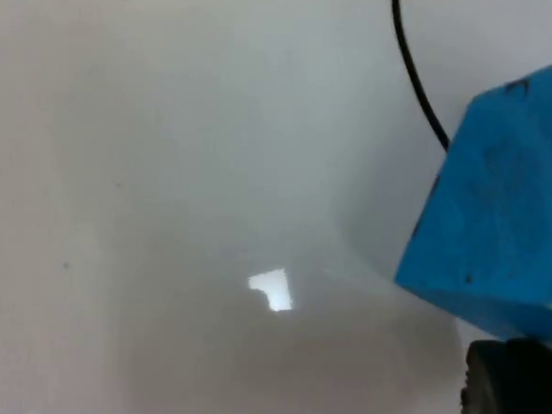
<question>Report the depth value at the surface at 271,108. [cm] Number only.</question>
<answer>13.4</answer>
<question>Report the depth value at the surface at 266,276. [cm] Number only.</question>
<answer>13.1</answer>
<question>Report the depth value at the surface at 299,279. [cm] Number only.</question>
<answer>13.2</answer>
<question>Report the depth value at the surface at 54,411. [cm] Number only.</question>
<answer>11.7</answer>
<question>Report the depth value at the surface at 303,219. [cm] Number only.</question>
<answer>13.4</answer>
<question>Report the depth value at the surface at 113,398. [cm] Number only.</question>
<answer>12.0</answer>
